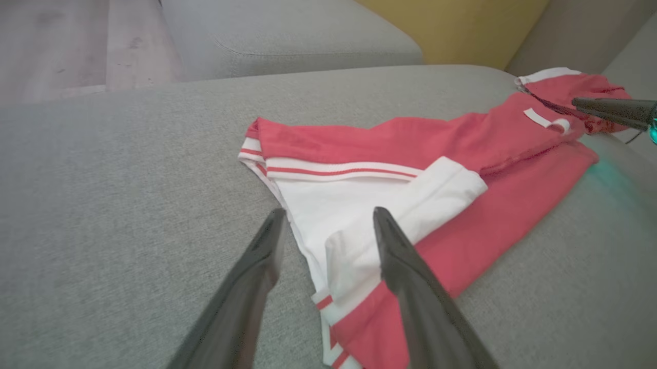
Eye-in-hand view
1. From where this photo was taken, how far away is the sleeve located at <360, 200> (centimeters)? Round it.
17
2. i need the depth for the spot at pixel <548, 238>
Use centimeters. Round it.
21
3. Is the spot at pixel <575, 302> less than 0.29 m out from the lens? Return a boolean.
True
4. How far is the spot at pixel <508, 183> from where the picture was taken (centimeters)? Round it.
23
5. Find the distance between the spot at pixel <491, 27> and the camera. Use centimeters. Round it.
61
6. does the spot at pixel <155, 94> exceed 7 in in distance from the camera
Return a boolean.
True
